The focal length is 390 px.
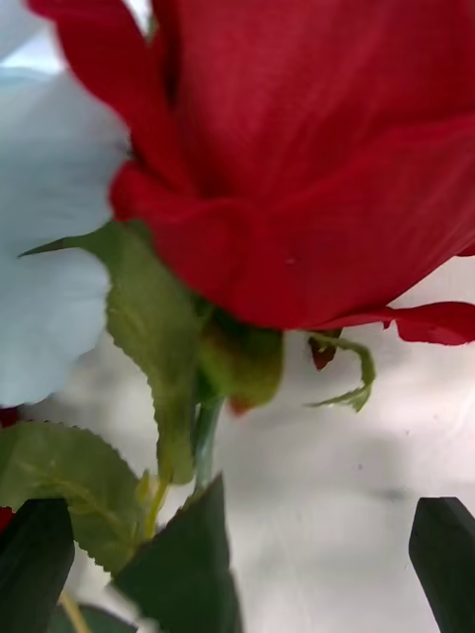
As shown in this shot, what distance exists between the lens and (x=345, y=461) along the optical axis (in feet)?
0.375

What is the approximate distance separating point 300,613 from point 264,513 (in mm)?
37

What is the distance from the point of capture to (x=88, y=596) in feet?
0.518

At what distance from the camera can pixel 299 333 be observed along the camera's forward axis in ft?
0.367

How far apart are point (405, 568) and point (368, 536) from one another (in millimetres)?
13

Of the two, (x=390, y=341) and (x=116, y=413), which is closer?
(x=390, y=341)

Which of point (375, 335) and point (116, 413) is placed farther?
point (116, 413)

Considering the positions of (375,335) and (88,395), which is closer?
(375,335)

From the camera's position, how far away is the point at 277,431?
0.119m

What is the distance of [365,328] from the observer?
0.107m

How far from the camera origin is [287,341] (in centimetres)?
11.3

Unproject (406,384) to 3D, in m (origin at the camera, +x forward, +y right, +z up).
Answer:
(0.105, 0.047, -0.018)

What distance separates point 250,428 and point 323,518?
3.6 cm

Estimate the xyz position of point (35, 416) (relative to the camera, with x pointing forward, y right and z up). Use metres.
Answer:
(0.147, -0.075, -0.038)

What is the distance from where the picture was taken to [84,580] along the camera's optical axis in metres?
0.157

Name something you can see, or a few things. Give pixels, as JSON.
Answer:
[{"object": "red flower", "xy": [317, 149]}]

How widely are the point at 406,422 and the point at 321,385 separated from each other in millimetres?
25

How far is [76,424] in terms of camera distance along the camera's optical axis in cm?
14.3
